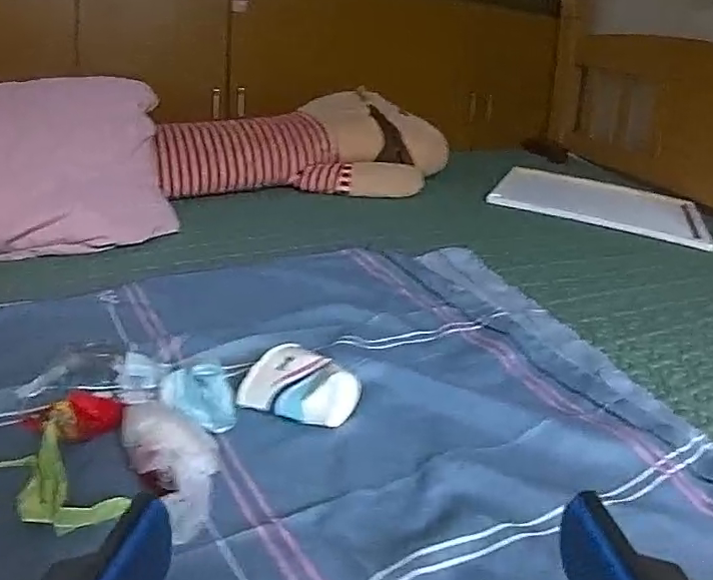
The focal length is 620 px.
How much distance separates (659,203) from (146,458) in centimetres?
137.8

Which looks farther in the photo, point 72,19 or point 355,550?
point 72,19

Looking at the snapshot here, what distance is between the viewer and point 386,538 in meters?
0.402

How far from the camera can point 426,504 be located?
43.7 cm

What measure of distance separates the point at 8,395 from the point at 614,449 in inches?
22.31

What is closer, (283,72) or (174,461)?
(174,461)

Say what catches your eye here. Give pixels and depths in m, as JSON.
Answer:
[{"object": "pink pillow", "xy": [28, 169], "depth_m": 0.889}]

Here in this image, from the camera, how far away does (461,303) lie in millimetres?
768

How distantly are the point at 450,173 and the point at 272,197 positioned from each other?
19.62 inches

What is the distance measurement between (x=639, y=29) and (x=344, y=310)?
4.752 ft

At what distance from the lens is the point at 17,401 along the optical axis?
512 millimetres

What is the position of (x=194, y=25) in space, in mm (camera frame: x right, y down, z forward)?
(-393, -652, 1379)

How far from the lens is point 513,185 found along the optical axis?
1.368 meters

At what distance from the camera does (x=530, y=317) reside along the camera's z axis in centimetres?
74.3

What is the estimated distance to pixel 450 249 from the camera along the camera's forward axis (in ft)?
3.042

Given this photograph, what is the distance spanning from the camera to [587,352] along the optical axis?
2.187 ft

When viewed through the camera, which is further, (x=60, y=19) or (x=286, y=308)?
(x=60, y=19)

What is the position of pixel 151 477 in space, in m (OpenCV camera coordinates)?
(-0.152, 0.136, 0.423)
